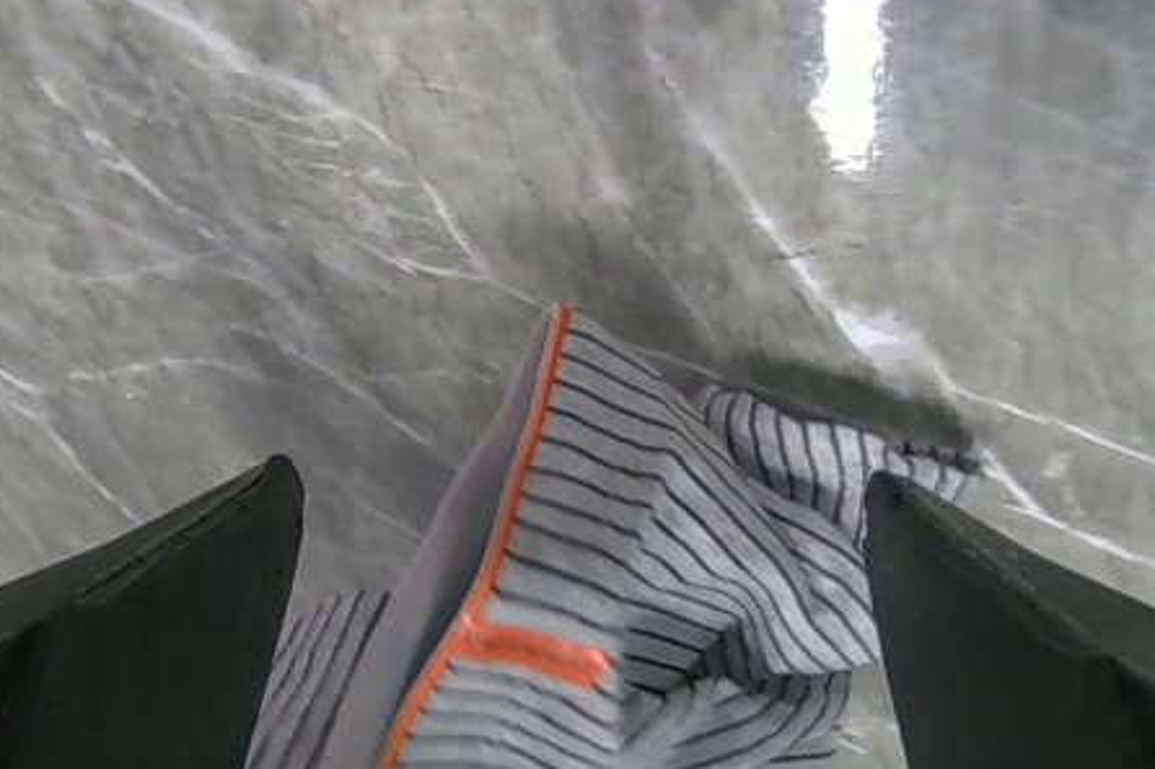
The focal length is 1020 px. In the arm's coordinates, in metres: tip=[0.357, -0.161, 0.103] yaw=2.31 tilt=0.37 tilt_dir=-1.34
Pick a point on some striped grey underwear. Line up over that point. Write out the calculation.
Striped grey underwear: at (539, 762)
Spot straight below the gripper: (737, 187)
Gap right in the picture ≈ -0.008 m
Gap up in the picture ≈ -0.077 m
Picture right, in the arm's axes = (cos(yaw), sin(yaw)) = (cos(2.31), sin(2.31)) = (-0.674, 0.739)
Picture up, in the arm's axes = (-sin(yaw), cos(yaw)) = (-0.739, -0.674)
Move = gap right * picture right + gap up * picture up = -0.008 * (-0.674, 0.739) + (-0.077) * (-0.739, -0.674) = (0.062, 0.046) m
Goal = tip + move = (0.357, -0.161) + (0.062, 0.046) = (0.419, -0.115) m
Length of the move = sqrt(0.062^2 + 0.046^2) = 0.077 m
Lined up already (within 0.02 m)? 0.077 >= 0.02, so no
